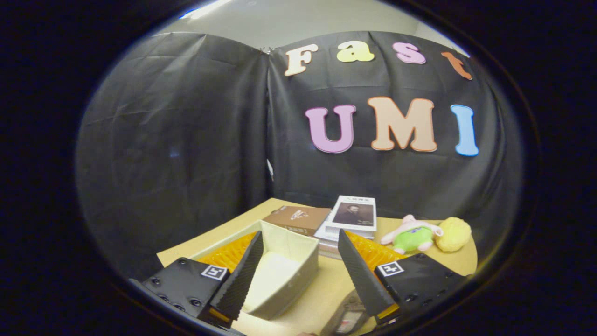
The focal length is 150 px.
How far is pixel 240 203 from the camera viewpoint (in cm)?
89.9

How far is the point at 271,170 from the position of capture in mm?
1138

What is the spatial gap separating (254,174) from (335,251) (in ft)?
2.536

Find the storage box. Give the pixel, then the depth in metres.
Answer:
[298, 273], 0.232 metres

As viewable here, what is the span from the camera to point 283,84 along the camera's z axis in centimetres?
95.7

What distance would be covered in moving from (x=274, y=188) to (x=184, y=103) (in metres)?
0.924

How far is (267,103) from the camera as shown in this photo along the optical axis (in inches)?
39.81

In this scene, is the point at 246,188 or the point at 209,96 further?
the point at 246,188

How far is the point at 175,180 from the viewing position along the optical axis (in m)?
0.537

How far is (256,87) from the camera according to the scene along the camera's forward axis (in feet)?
2.949

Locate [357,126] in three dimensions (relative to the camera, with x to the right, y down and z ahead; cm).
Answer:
(30.7, -30.0, 76.3)

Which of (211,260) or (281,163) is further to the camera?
(281,163)

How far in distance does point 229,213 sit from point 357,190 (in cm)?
77.7

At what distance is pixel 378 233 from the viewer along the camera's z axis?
1.668 feet

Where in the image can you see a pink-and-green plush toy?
[413, 235]

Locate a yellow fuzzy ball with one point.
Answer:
[453, 234]

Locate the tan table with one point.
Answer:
[322, 291]

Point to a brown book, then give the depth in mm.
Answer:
(298, 218), 565 mm

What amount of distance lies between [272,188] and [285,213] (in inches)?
22.22

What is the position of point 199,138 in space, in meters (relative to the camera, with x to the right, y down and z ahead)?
(-0.528, -0.212, 0.645)

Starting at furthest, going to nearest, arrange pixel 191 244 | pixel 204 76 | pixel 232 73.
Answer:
pixel 232 73, pixel 204 76, pixel 191 244

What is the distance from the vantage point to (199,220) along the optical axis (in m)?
0.640
